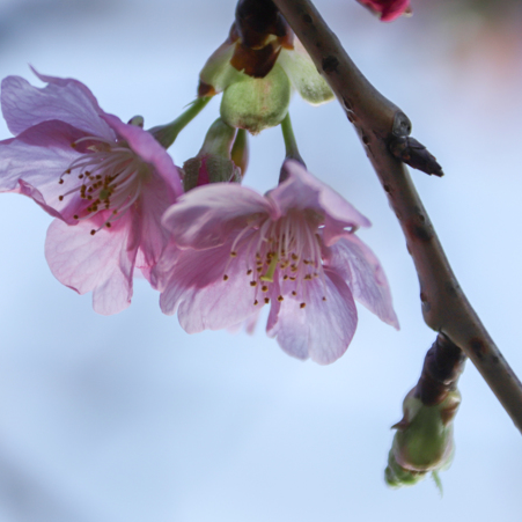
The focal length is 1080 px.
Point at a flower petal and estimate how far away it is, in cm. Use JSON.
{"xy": [51, 105], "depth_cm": 11.7}
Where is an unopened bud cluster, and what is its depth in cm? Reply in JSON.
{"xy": [428, 418], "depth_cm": 9.6}
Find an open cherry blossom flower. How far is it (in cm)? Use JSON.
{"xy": [86, 185], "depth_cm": 12.7}
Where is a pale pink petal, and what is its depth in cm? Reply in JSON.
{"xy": [30, 161], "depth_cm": 12.3}
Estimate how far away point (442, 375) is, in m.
0.09
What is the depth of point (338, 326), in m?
0.12
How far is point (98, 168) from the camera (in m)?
0.13
